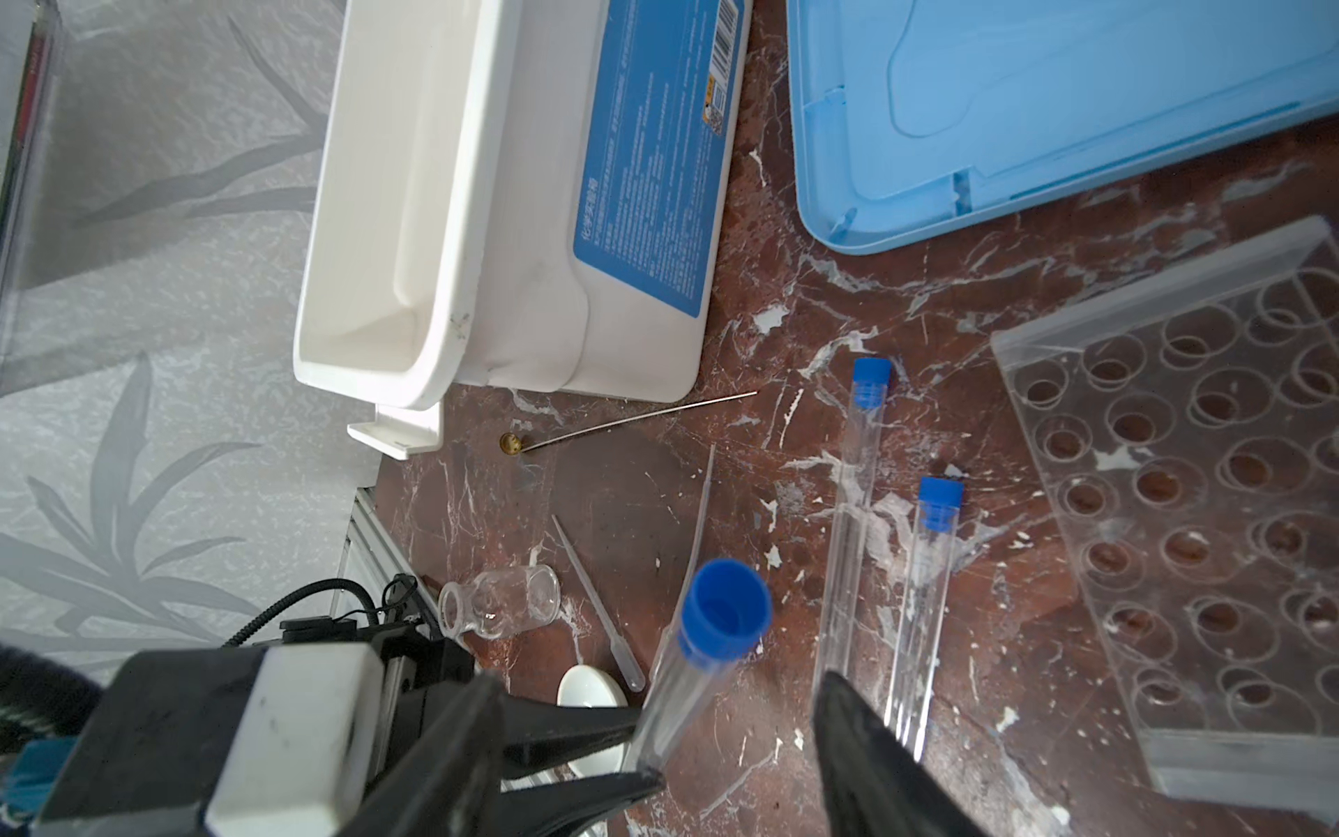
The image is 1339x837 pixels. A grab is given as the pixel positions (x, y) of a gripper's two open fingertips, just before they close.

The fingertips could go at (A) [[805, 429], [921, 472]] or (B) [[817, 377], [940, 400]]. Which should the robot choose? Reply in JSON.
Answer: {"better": "B", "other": "misses"}

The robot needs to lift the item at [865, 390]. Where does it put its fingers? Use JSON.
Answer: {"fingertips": [[835, 381], [916, 393]]}

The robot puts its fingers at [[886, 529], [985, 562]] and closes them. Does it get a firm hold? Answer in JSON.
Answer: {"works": false, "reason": "slips"}

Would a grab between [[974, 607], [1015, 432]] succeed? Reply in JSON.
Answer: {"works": false, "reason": "misses"}

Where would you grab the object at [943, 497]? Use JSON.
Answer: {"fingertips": [[894, 492], [994, 520]]}

